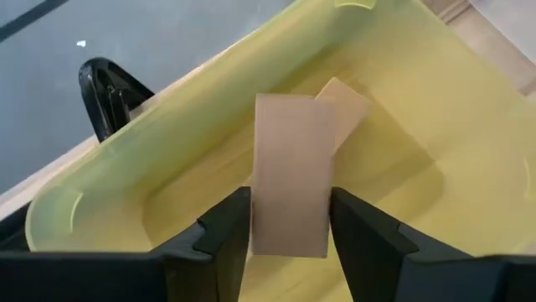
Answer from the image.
Query: How much does the plain tan bar at (288,184) measure along its longest side, in centimeters?
Result: 6.0 centimetres.
Query: Looking at this photo, what's the depth of the plain tan bar at (288,184), in centimeters?
Result: 10.2 centimetres.
Query: Wider than 1 centimetre? I mean the plain tan bar at (288,184).
Result: Yes.
